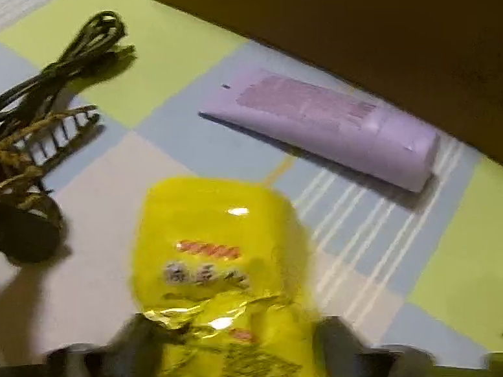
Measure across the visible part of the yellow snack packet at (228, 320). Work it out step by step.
Actual size ≈ 4.4 cm
Opposite edges: (146, 315), (313, 327)
Apparent size = sqrt((313 - 146)^2 + (327 - 315)^2) = 167 px
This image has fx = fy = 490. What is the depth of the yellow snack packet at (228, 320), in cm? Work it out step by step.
Distance from the camera = focal length * actual size / apparent size = 490 * 4.4 / 167 = 12.9 cm
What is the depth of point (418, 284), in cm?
17.8
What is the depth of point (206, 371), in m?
0.116
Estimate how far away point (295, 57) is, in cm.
25.8
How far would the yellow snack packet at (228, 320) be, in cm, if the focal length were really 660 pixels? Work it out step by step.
Distance from the camera = focal length * actual size / apparent size = 660 * 4.4 / 167 = 17.4 cm
